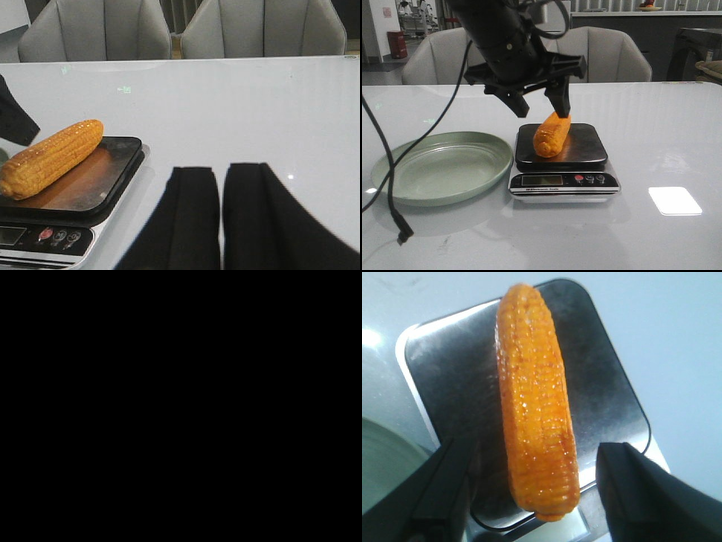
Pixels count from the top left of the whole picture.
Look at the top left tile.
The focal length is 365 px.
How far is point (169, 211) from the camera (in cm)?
9.4
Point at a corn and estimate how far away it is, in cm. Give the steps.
Pixel: (50, 157)
Edges: (0, 191), (102, 123)
Apparent span = sqrt((102 - 0)^2 + (191 - 123)^2) = 123 px
True span: about 13.3 cm
Distance = focal length * true span / apparent span = 365 * 13.3 / 123 = 39.5 cm
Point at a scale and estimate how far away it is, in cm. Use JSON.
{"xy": [95, 183], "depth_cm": 39.4}
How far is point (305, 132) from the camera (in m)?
0.540
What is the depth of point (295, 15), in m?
1.119
